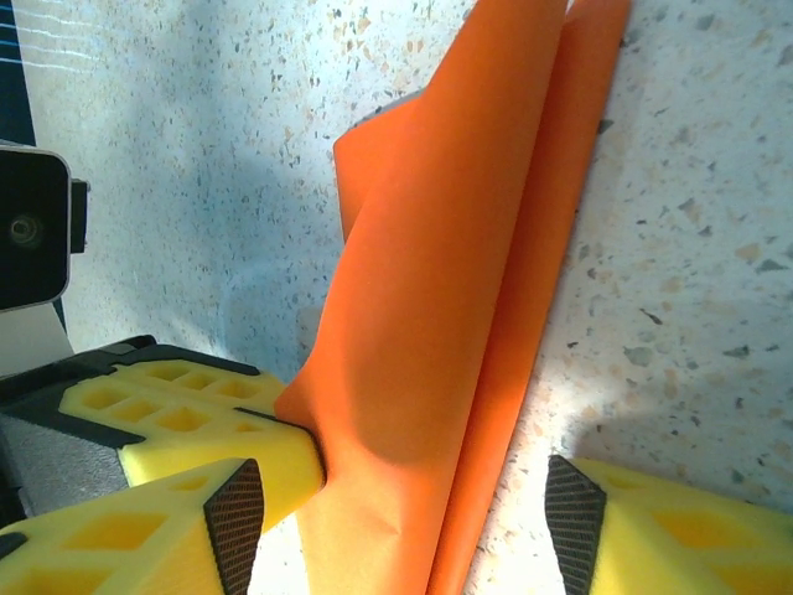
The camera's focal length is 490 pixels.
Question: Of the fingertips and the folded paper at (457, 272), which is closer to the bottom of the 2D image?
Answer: The fingertips are nearer the bottom of the 2D image than the folded paper at (457, 272).

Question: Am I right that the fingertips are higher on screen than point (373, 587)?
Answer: Yes.

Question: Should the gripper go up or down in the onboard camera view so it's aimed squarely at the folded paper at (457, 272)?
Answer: In image space, the end effector points at the folded paper at (457, 272) after moving up.

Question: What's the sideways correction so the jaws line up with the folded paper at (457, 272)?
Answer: The off-center distance of the folded paper at (457, 272) from the gripper centerline is 0.9 cm to the right.

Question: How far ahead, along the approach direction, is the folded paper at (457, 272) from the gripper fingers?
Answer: The forward offset of the folded paper at (457, 272) from the gripper's fingertips along the gripper's pointing direction is 1.1 cm.

